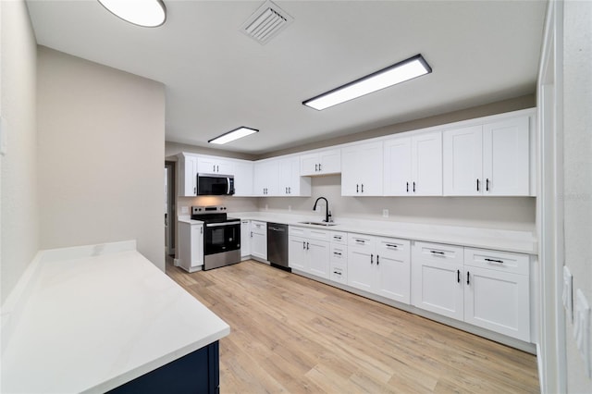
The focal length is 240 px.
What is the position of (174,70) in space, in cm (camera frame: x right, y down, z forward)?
(-111, -115, 215)

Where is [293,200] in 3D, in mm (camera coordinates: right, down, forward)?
(-52, 72, 5285)

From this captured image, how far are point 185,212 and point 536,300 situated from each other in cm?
533

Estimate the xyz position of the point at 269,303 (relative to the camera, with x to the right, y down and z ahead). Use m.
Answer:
(-0.34, 1.40, 3.08)

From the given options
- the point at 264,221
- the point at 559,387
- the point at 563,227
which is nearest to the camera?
the point at 563,227

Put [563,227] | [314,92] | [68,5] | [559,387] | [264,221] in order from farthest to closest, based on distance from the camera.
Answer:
[264,221], [314,92], [68,5], [559,387], [563,227]

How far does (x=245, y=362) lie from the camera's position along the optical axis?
2023 millimetres

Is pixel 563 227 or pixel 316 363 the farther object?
pixel 316 363

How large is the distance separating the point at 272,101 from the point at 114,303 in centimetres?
245

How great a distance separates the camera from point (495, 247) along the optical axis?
2254 mm

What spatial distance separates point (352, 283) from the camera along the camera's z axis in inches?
133

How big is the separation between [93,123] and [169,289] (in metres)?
1.71

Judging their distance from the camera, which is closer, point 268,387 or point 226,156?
point 268,387

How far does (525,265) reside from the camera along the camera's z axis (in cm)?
213

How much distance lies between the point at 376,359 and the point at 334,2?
8.79ft

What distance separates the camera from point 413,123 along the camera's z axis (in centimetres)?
343

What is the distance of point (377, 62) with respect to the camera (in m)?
2.00

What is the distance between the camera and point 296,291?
348cm

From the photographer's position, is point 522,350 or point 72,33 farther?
point 522,350

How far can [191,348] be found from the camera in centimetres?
81

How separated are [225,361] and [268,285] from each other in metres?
1.69

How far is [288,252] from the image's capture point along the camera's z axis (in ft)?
14.4

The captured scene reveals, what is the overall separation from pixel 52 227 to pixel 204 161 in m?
3.23
